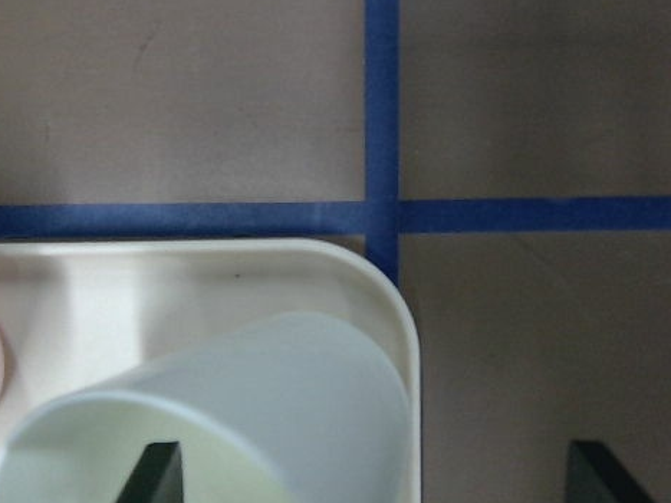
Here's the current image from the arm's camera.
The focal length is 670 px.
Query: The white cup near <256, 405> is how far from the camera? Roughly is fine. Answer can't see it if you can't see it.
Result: 16 centimetres
